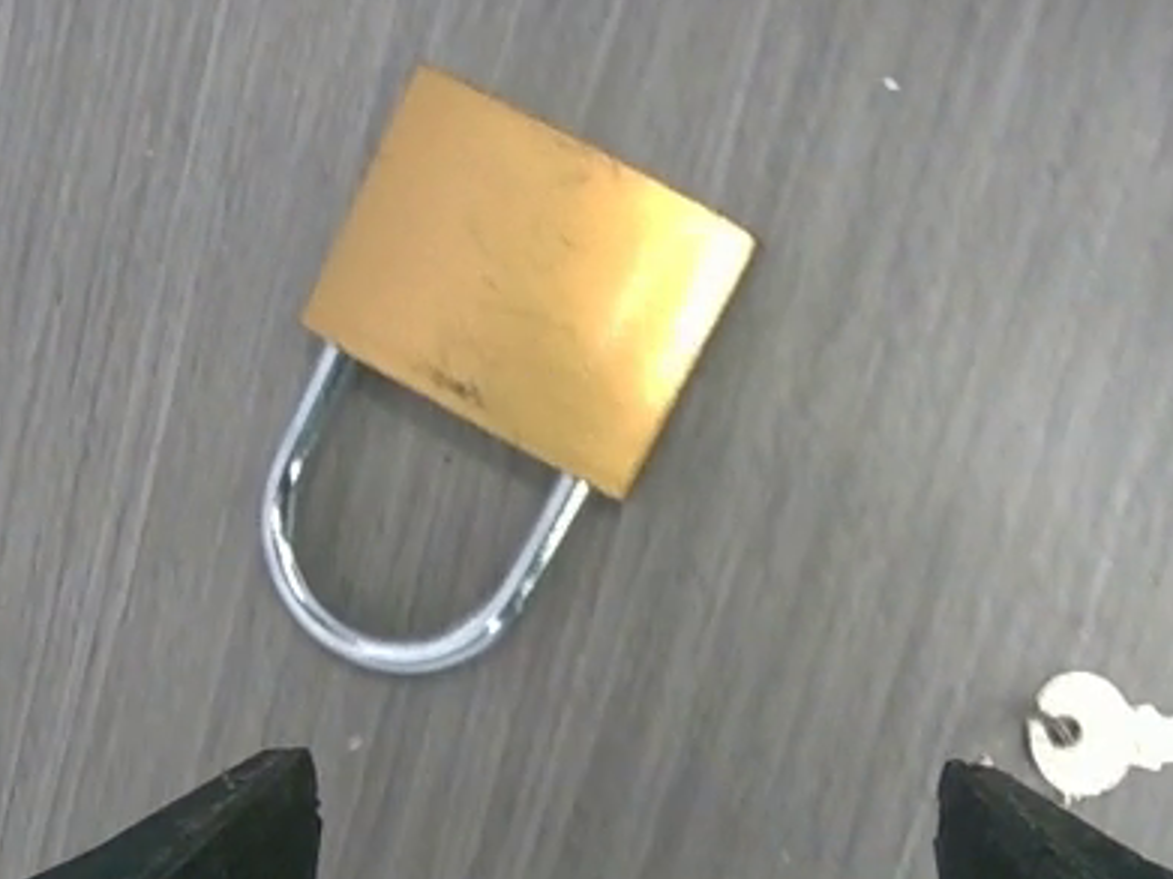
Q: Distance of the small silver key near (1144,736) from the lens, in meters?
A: 0.225 m
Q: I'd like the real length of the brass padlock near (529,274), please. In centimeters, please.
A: 10.0 cm
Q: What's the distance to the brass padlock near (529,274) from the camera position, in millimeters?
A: 218 mm
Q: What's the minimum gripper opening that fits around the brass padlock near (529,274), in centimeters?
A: 6.5 cm
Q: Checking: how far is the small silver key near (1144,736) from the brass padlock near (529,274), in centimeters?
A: 13.2 cm
